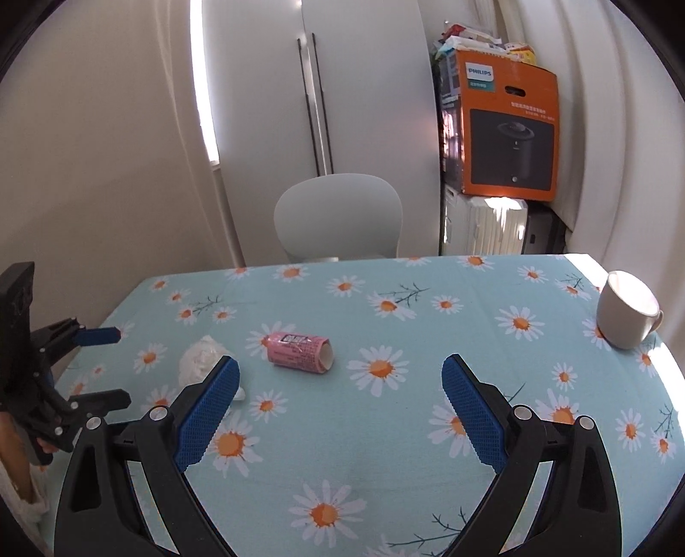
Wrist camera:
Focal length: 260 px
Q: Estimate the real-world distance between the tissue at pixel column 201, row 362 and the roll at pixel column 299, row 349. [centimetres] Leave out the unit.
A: 9.5
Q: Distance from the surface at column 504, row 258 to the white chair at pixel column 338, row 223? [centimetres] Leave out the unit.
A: 50.7
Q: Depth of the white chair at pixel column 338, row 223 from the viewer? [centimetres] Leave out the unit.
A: 78.7
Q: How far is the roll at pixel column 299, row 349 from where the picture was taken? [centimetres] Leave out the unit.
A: 24.9
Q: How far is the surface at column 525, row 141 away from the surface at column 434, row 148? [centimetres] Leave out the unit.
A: 40.9
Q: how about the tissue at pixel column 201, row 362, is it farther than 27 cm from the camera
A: no
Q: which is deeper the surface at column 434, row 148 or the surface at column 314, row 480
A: surface at column 434, row 148
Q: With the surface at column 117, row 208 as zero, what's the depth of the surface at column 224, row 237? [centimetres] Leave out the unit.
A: 76.9
